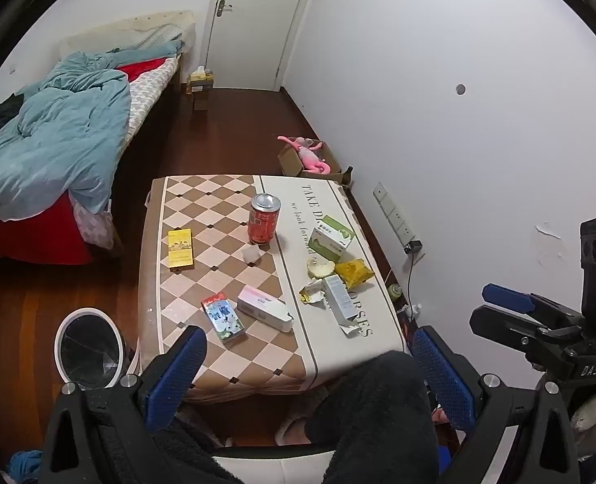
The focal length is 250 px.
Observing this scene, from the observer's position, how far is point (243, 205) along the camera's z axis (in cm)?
65.4

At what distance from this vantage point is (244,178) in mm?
724

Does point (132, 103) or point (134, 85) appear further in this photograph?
point (134, 85)

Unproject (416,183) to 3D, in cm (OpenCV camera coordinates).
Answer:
(49.4, -25.3, 94.6)

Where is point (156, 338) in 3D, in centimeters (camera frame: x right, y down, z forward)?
(-27.0, 17.7, 39.3)

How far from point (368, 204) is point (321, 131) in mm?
771

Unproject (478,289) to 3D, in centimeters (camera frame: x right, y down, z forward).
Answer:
(62.6, 15.7, 69.2)

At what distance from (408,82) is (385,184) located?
20.53 inches

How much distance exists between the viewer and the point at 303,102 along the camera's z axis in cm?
197.8

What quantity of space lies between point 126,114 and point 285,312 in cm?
97.6

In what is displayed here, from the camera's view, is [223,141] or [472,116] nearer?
[472,116]

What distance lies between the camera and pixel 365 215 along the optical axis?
1.315m

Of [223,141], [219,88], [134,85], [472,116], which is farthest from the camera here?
[219,88]

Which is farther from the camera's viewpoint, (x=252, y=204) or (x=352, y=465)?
(x=252, y=204)

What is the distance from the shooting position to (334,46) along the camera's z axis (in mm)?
1393

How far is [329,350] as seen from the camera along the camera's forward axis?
46.6 centimetres

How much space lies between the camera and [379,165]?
1.166 metres

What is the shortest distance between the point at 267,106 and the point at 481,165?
2027 millimetres

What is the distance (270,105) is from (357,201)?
4.937 feet

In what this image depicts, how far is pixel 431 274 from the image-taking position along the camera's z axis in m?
0.902

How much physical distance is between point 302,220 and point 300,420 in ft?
1.965

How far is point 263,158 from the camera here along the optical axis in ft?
5.103

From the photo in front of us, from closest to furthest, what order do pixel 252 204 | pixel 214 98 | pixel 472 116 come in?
pixel 252 204 < pixel 472 116 < pixel 214 98
